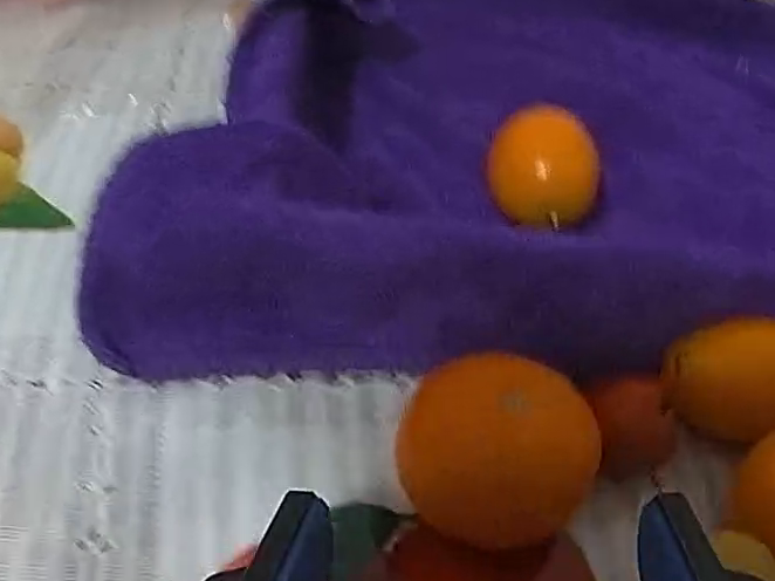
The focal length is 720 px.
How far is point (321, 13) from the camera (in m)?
0.204
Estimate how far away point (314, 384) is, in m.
0.158
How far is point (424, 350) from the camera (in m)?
0.161
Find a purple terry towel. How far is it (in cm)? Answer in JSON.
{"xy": [317, 234], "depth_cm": 13.9}
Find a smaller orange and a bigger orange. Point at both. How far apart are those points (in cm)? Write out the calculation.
Smaller orange: pixel (544, 159), depth ≈ 18.7 cm
Bigger orange: pixel (499, 445), depth ≈ 12.8 cm
Difference across the image ≈ 6.7 cm
Depth difference = 18.7 - 12.8 = 5.9 cm
Total distance = sqrt(difference across the image^2 + depth difference^2) = sqrt(6.7^2 + 5.9^2) = 8.9 cm
